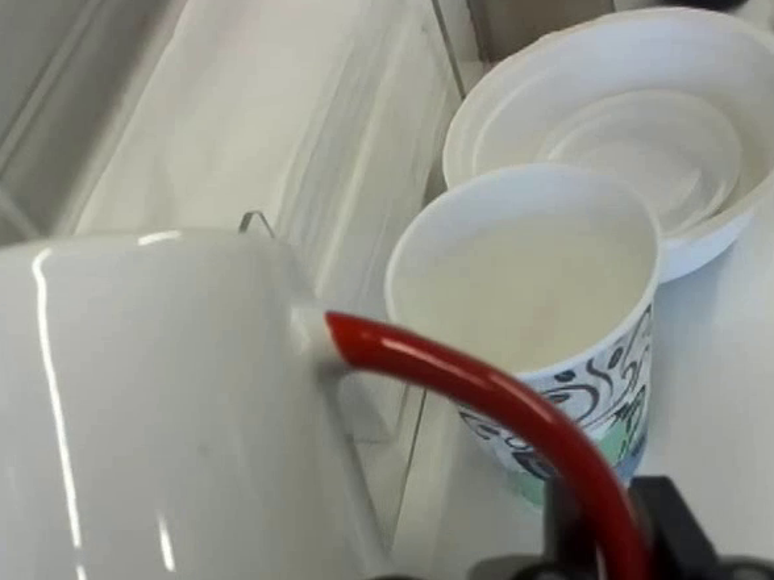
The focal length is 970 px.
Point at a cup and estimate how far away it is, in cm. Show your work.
Position in the image: (524, 267)
Endpoints: (435, 201), (650, 350)
Span in the image = √((650 - 435)² + (350 - 201)²) = 262 px
Physical span ≈ 8.9 cm
Distance = focal length · physical span / span in the image = 970 · 8.9 / 262 = 33.0 cm
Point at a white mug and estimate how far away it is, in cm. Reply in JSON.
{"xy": [127, 521], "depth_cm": 13.0}
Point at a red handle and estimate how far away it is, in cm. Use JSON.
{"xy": [378, 346], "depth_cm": 15.3}
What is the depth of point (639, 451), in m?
0.362
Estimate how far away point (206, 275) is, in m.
0.140
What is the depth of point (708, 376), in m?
0.399
